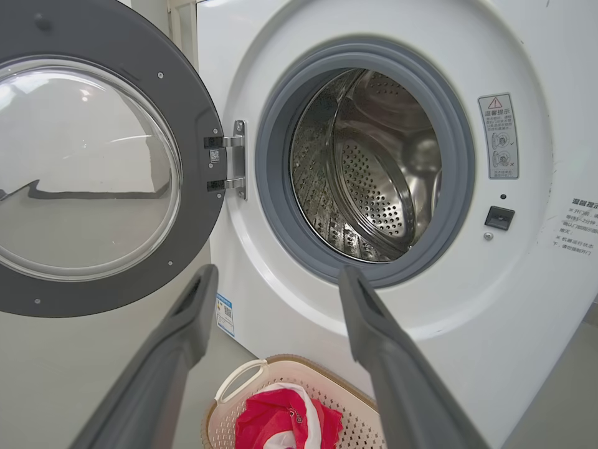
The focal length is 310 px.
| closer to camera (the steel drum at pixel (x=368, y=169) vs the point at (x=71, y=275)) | The point at (x=71, y=275) |
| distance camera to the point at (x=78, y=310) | 46.5 cm |
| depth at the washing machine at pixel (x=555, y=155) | 29.4 cm |
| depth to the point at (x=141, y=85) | 43.2 cm |
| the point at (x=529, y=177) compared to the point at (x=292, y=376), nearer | The point at (x=529, y=177) |
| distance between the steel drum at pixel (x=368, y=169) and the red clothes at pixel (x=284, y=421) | 62.8 cm |
